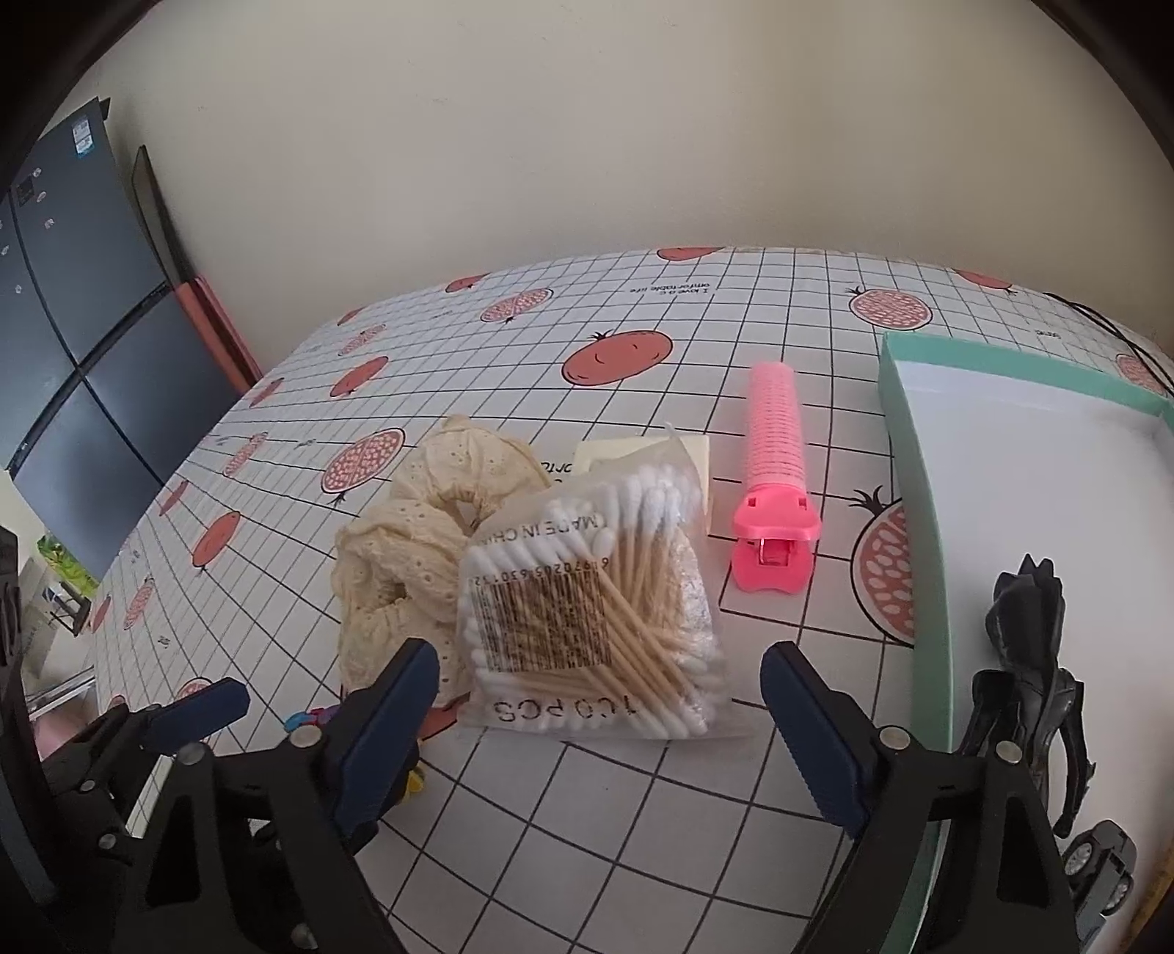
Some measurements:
the swab bag physical width ... 0.064 metres.
estimated 3D distance, the swab bag @ (588, 595) to the box @ (925, 514) ... 0.105 metres.
closest between the scrunchie and the swab bag ... The swab bag.
